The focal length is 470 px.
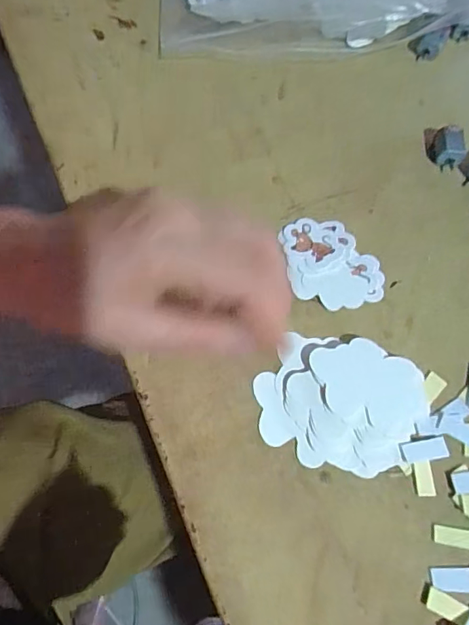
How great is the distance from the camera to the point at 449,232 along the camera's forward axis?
0.352 m

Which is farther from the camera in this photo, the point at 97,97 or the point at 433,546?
the point at 97,97

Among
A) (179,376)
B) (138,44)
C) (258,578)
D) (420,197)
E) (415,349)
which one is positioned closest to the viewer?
(258,578)

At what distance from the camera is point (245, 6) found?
0.411 meters

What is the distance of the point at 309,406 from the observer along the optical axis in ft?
0.912

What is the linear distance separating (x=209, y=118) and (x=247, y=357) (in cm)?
19.2

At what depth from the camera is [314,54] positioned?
0.411 m

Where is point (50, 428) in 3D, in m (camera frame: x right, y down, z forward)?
(-0.153, 0.097, 0.373)

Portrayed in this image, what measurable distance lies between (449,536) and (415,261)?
0.173 metres

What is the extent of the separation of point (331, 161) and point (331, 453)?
21.5 centimetres

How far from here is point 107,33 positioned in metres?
0.406

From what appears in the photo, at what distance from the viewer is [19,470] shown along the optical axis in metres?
0.348

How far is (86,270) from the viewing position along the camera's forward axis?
0.652ft

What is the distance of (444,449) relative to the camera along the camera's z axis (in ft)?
0.911

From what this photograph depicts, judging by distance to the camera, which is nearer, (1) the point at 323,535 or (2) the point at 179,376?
(1) the point at 323,535

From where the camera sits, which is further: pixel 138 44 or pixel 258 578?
pixel 138 44

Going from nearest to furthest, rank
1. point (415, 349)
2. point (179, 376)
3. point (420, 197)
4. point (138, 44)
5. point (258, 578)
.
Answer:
point (258, 578) → point (179, 376) → point (415, 349) → point (420, 197) → point (138, 44)

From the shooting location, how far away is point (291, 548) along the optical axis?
0.803 ft

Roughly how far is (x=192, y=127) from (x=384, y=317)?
19.7 centimetres

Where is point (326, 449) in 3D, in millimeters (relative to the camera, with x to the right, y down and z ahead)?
(51, 79, 269)

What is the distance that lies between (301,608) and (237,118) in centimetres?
32.6

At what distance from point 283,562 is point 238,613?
3.4 cm

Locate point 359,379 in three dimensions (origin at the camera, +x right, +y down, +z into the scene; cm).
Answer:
(7.2, 4.0, 28.2)
